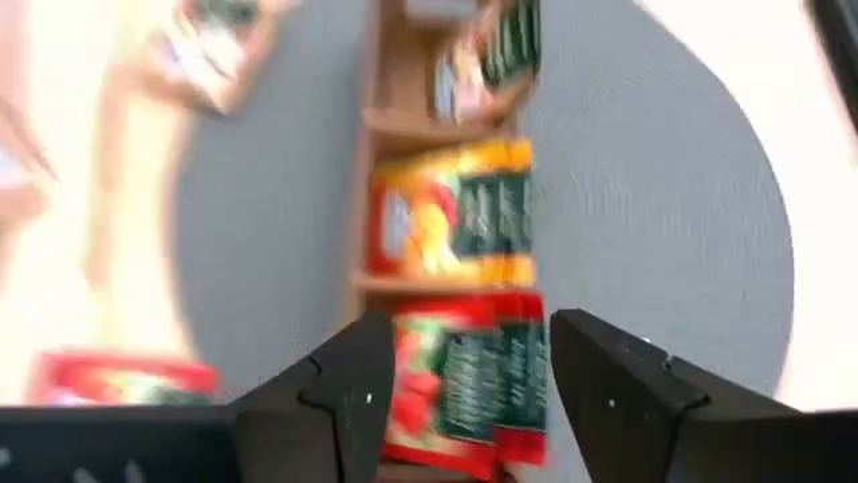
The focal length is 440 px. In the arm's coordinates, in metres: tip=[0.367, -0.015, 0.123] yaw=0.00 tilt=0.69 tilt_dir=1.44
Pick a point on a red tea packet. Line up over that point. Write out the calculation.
Red tea packet: pixel (461, 379)
Going straight down, the gripper lands at: (438, 343)
Error right in the picture ≈ 0.008 m
Error up in the picture ≈ -0.014 m
Picture right, in the arm's axes = (cos(yaw), sin(yaw)) = (cos(0.00), sin(0.00)) = (1.000, 0.000)
Picture up, in the arm's axes = (-sin(yaw), cos(yaw)) = (0.000, 1.000)
Move = error right × picture right + error up × picture up = 0.008 × (1.000, 0.000) + (-0.014) × (0.000, 1.000) = (0.008, -0.014) m
Goal = tip + move = (0.367, -0.015) + (0.008, -0.014) = (0.375, -0.029) m
Distance to move = √(0.008² + (-0.014)²) = 0.016 m
Lined up before the move (within 0.02 m)? 0.016 < 0.02, so yes
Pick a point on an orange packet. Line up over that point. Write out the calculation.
Orange packet: pixel (453, 213)
Going straight down, the gripper lands at: (438, 343)
Error right in the picture ≈ 0.005 m
Error up in the picture ≈ 0.055 m
Picture right, in the arm's axes = (cos(yaw), sin(yaw)) = (cos(0.00), sin(0.00)) = (1.000, 0.000)
Picture up, in the arm's axes = (-sin(yaw), cos(yaw)) = (0.000, 1.000)
Move = error right × picture right + error up × picture up = 0.005 × (1.000, 0.000) + 0.055 × (0.000, 1.000) = (0.005, 0.055) m
Goal = tip + move = (0.367, -0.015) + (0.005, 0.055) = (0.372, 0.040) m
Distance to move = √(0.005² + 0.055²) = 0.055 m
Lined up before the move (within 0.02 m)? 0.055 ≥ 0.02, so no
